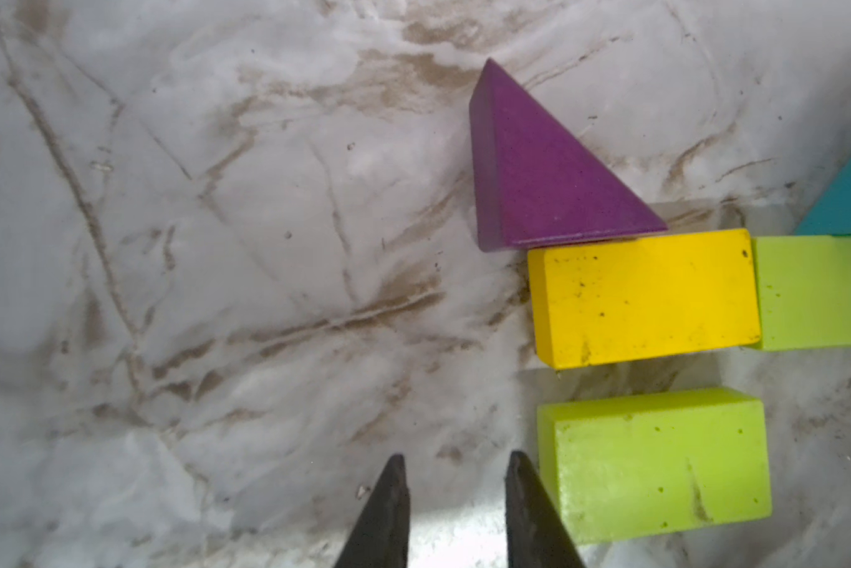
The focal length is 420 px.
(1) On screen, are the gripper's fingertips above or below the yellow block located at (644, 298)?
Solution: below
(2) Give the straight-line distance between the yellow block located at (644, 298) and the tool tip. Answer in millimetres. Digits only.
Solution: 63
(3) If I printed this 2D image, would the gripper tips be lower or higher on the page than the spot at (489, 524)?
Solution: higher
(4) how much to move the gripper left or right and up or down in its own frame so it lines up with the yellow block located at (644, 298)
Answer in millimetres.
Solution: right: 50, up: 24
